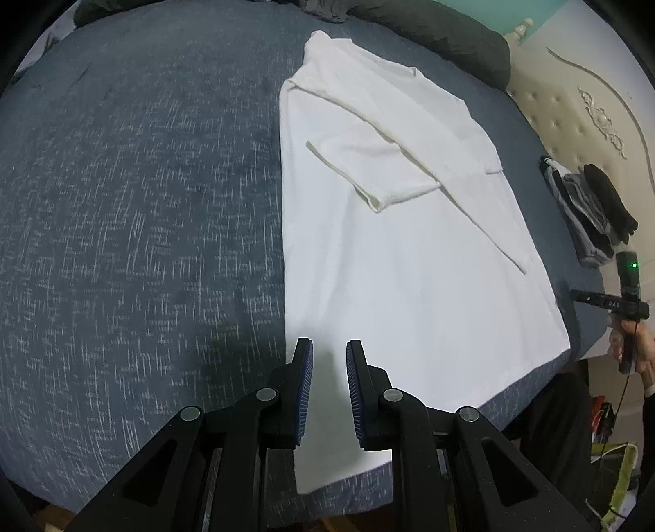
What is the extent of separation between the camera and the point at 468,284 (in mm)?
257

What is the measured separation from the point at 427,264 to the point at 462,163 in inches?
8.88

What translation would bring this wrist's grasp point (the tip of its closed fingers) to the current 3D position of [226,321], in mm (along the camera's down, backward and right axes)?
(-6, -29, -68)

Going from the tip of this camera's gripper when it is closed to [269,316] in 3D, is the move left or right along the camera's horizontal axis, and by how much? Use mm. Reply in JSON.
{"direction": "left", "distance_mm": 40}

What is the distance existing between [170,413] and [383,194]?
26.2 centimetres

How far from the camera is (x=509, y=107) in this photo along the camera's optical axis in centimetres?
69.9

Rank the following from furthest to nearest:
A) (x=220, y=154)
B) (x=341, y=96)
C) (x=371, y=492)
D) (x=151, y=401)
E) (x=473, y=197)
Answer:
(x=473, y=197)
(x=341, y=96)
(x=220, y=154)
(x=371, y=492)
(x=151, y=401)

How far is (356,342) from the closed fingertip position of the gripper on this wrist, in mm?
23

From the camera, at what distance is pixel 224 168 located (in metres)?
0.19

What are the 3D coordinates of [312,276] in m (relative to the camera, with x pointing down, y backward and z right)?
(-0.002, -0.193, -0.012)

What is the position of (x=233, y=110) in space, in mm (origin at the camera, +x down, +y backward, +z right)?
(-181, -213, -101)

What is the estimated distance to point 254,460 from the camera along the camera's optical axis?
48 mm

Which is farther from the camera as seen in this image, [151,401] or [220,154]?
[220,154]

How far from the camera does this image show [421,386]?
0.20 metres

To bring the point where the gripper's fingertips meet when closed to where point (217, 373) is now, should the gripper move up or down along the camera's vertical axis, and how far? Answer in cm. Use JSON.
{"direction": "down", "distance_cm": 2.7}

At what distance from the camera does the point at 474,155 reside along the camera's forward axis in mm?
363

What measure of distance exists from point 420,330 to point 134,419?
0.24m

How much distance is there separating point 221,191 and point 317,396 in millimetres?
175

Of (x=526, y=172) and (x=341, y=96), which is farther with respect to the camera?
(x=526, y=172)

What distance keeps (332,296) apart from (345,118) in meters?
0.22

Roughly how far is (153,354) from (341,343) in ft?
0.45

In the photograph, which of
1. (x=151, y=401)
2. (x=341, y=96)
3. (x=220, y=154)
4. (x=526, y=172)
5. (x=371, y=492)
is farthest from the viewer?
(x=526, y=172)

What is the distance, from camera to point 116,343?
0.12m

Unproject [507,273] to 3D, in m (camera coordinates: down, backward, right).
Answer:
(-0.009, -0.299, 0.259)

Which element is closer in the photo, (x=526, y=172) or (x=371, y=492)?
(x=371, y=492)

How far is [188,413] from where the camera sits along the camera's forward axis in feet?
0.20

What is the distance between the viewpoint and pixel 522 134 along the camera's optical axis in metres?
0.64
